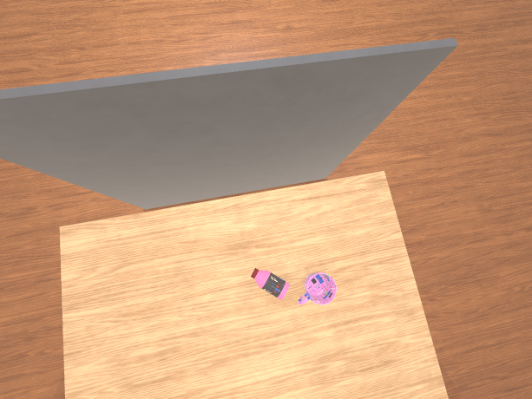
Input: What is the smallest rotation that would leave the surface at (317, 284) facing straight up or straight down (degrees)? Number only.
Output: 0
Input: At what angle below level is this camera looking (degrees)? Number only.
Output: 80
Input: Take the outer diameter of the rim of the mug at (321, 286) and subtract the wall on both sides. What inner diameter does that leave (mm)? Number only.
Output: 85
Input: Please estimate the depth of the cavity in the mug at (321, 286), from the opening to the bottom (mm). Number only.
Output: 85
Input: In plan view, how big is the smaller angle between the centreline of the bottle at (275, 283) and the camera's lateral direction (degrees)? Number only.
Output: 31
